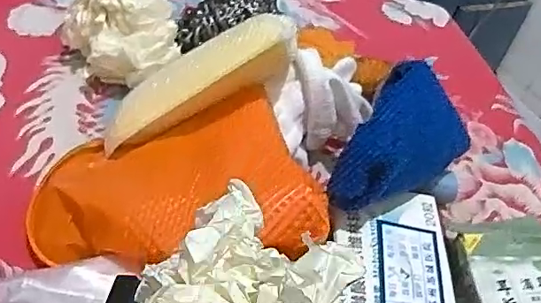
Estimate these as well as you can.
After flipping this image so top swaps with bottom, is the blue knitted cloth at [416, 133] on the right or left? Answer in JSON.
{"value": "right"}
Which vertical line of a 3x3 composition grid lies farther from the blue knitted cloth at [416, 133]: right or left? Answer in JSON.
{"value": "left"}
